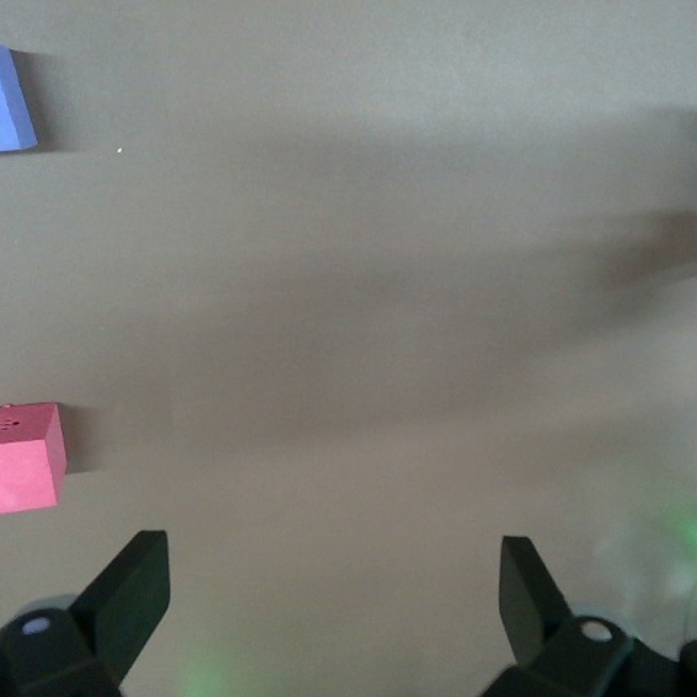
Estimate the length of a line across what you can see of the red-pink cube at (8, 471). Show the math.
Actual size ~ 8.2 cm
Edge pixels: (1, 407), (14, 512)
Size in pixels = sqrt((14 - 1)**2 + (512 - 407)**2) = 106 px
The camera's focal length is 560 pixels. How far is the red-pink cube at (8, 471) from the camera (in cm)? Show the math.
Distance from the camera = focal length * actual size / size in pixels = 560 * 8.2 / 106 = 43.3 cm
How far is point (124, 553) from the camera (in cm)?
13.7
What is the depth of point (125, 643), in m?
0.126
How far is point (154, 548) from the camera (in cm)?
14.1
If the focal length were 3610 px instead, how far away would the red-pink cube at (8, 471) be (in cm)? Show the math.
Distance from the camera = focal length * actual size / size in pixels = 3610 * 8.2 / 106 = 279.3 cm
